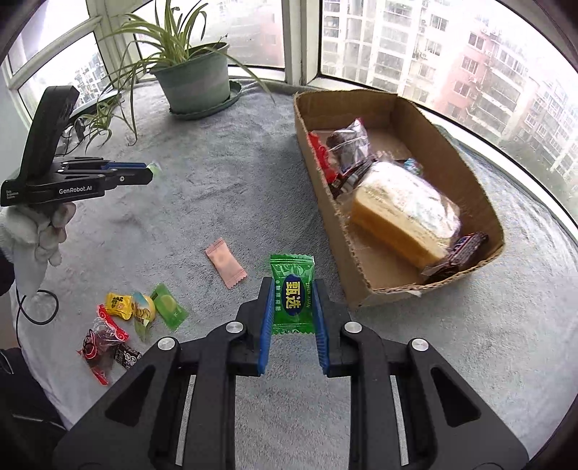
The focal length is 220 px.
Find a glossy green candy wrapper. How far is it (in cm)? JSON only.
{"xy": [293, 271], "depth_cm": 12.5}
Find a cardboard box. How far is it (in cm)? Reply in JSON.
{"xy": [400, 118], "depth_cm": 27.4}
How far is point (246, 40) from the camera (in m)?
0.362
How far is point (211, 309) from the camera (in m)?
0.180
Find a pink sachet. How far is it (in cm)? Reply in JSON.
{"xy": [231, 273], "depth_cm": 19.6}
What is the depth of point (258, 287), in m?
0.191
